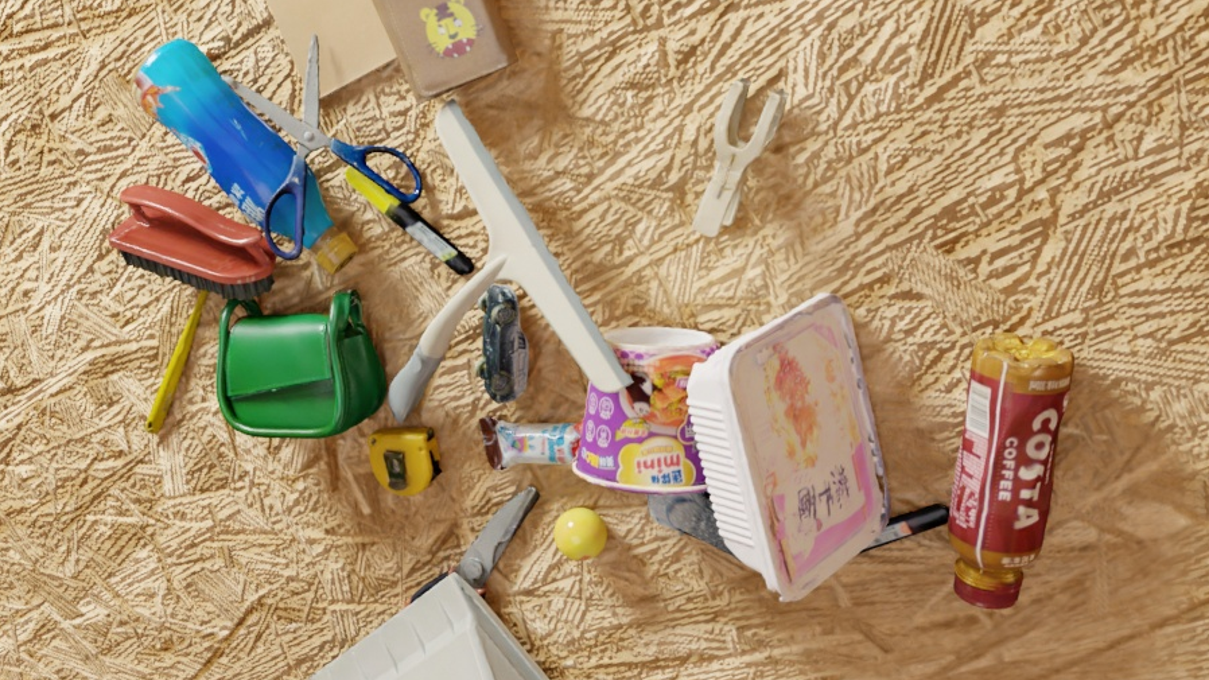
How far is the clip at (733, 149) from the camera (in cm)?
80.5
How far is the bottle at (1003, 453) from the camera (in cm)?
78.2
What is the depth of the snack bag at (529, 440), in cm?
94.3
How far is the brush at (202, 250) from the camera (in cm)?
99.8
